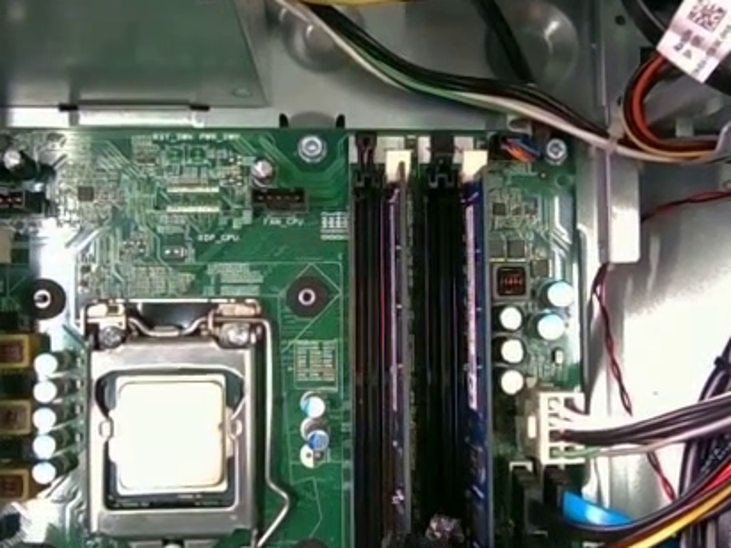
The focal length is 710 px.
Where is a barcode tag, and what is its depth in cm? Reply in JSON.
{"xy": [710, 20], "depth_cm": 13.7}
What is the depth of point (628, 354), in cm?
22.5
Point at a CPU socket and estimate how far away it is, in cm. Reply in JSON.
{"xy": [173, 374], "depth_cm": 19.6}
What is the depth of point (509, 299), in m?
0.201
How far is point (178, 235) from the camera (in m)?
0.203
